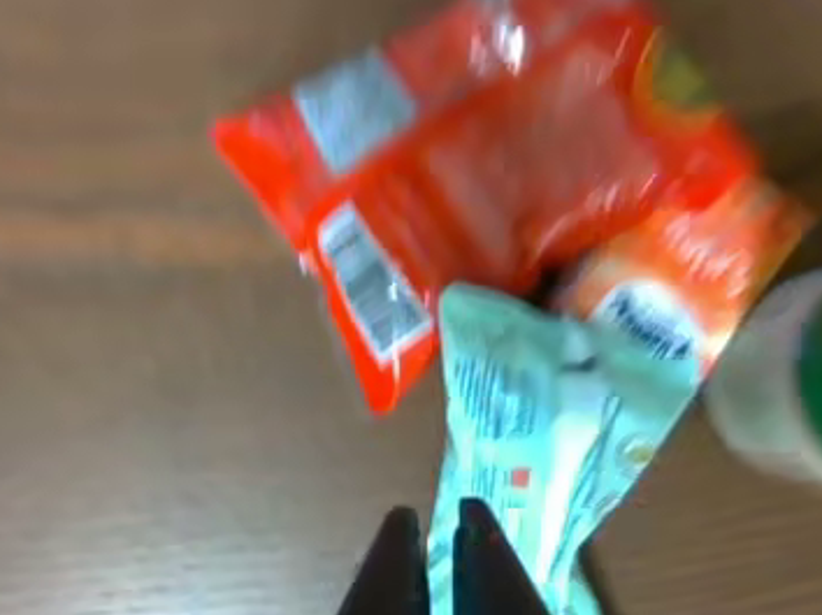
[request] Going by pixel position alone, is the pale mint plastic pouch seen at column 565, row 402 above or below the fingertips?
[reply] Above
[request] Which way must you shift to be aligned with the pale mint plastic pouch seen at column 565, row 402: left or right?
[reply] Right
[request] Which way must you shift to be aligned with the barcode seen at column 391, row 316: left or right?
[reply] Left
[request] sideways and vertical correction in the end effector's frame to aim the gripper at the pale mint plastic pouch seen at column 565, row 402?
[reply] 40mm right and 46mm down
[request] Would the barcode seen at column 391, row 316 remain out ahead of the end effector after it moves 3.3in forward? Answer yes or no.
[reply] Yes
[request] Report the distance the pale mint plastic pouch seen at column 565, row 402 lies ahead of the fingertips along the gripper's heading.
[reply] 109mm
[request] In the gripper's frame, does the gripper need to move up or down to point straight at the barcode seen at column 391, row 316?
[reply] Down
